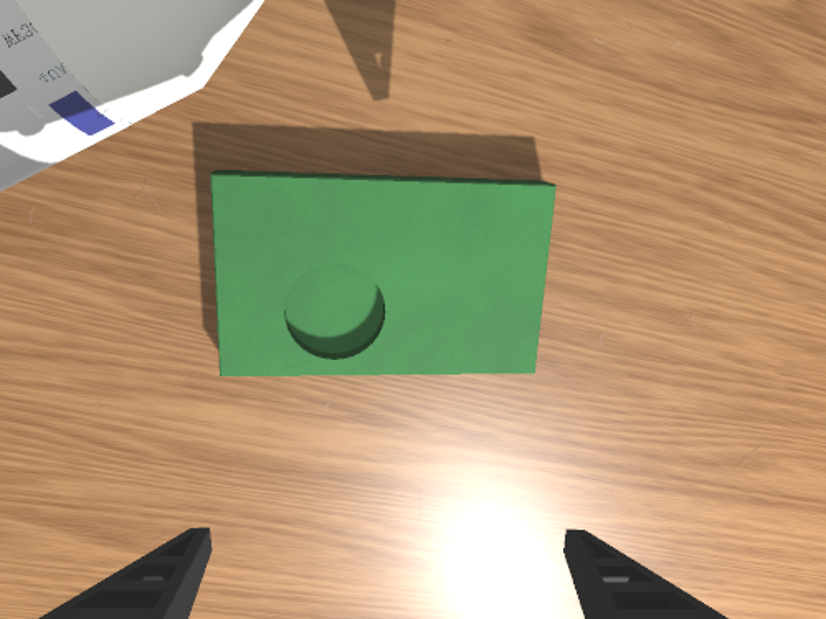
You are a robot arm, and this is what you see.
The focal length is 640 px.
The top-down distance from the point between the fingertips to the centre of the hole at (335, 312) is 33 mm.
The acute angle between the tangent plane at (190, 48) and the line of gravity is 29 deg.
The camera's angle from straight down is 19 deg.
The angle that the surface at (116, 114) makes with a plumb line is 19 deg.
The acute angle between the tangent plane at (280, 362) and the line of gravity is 90 deg.
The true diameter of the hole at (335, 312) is 32 mm.
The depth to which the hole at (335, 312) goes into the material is 6 mm.
